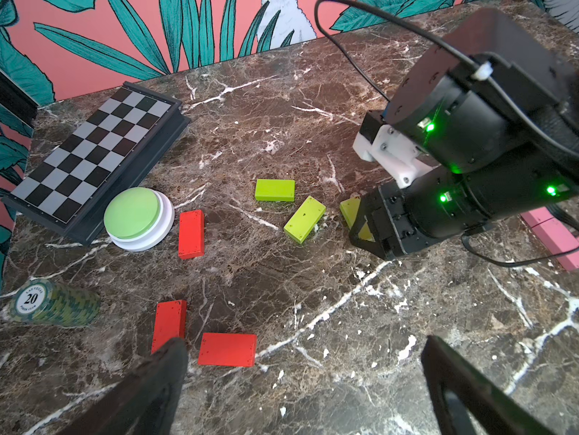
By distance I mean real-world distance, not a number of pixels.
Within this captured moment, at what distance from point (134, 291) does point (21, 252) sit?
18.3cm

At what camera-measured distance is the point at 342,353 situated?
27.8 centimetres

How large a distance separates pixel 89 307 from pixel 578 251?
1.996ft

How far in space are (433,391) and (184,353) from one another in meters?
0.095

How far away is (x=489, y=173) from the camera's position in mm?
157

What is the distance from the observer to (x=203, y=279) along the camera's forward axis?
0.327 meters

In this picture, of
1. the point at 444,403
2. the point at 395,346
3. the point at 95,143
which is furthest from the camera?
the point at 95,143

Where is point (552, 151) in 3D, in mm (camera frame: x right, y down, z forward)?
(141, -33, 121)

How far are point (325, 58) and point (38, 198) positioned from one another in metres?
0.528

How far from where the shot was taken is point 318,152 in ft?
1.311

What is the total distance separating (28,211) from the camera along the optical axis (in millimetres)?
342

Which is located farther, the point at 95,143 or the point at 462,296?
the point at 95,143

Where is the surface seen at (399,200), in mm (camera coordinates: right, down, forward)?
(105, -15, 225)

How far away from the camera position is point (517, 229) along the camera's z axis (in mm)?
320

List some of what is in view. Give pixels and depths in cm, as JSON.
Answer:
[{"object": "green-topped button", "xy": [132, 212], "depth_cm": 33.6}, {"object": "red block", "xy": [191, 233], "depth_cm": 33.8}]

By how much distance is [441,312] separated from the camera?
0.287 metres

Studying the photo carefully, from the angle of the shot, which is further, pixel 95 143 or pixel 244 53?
pixel 244 53

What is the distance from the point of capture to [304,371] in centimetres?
27.5
